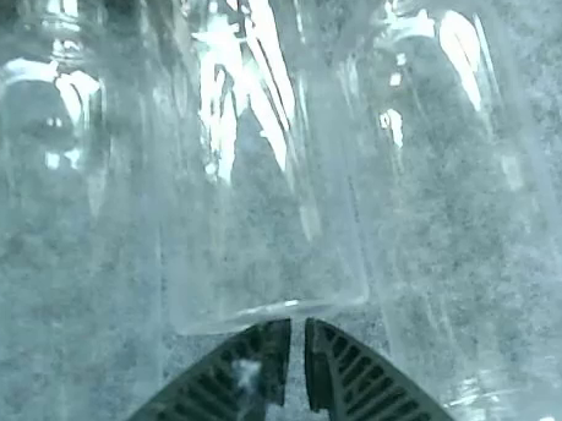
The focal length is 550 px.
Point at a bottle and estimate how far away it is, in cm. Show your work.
Position in the image: (478, 289)
Opposite edges: (360, 217), (540, 160)
Size in pixels = √((540 - 360)² + (217 - 160)²) = 189 px
True size ≈ 5.1 cm
Distance = focal length × true size / size in pixels = 550 × 5.1 / 189 = 14.8 cm
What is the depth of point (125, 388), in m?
0.136
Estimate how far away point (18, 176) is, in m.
0.145
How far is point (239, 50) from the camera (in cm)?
15.0
